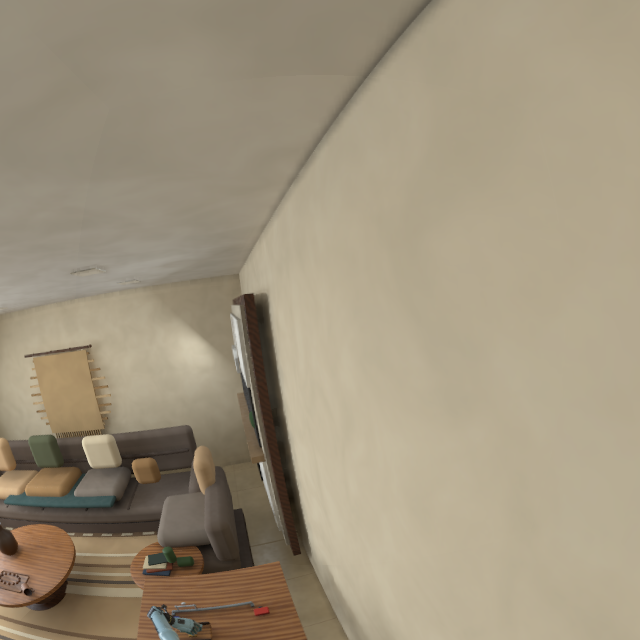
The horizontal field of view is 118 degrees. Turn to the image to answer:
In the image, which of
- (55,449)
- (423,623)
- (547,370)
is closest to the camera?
(547,370)

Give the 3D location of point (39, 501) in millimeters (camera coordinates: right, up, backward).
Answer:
(-3478, -2250, -2260)

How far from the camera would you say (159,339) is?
13.679 ft

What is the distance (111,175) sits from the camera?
0.705 meters

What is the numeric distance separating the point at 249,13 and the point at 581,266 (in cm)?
53.6

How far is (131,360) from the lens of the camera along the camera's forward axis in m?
4.040

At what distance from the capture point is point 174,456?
140.62 inches

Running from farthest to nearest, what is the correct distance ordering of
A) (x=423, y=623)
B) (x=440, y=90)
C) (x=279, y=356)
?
(x=279, y=356)
(x=423, y=623)
(x=440, y=90)

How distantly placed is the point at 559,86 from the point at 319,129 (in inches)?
25.38

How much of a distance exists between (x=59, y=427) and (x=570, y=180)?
5844 mm

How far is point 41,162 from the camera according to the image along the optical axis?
0.487m

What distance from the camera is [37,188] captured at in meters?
0.592

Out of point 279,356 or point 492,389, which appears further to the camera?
point 279,356

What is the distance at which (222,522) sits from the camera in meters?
2.092

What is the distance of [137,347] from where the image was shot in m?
4.065

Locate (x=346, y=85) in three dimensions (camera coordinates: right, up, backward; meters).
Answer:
(0.055, 0.489, -0.522)

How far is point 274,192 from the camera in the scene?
119.0 centimetres

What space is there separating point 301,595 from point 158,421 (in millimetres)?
3313

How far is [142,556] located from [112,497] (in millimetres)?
1142

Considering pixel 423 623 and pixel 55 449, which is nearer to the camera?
pixel 423 623

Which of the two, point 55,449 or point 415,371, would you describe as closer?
point 415,371

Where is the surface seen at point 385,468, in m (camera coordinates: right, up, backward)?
(0.160, -0.363, -0.692)

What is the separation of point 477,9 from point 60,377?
552.2cm
